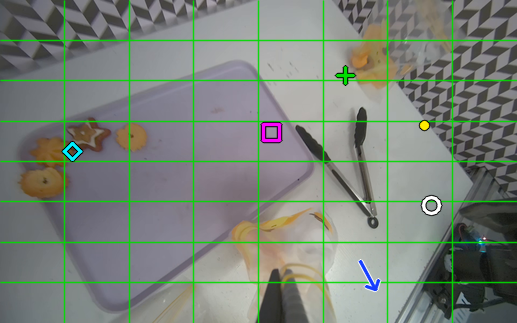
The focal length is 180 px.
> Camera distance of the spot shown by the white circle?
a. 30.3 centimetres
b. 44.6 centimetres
b. 44.6 centimetres
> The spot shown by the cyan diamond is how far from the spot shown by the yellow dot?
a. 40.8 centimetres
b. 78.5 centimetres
b. 78.5 centimetres
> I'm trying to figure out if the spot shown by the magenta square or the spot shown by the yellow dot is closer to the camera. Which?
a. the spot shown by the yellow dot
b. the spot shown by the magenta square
b. the spot shown by the magenta square
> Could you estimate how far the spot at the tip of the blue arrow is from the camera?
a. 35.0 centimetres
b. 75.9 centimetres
a. 35.0 centimetres
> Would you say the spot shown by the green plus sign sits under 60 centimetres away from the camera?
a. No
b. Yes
b. Yes
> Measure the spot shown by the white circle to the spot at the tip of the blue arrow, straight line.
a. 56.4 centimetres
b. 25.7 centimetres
b. 25.7 centimetres
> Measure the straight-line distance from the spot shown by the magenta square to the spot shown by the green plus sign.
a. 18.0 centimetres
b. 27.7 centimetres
b. 27.7 centimetres
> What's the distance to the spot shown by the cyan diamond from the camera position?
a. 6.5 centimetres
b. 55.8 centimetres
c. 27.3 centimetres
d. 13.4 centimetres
c. 27.3 centimetres
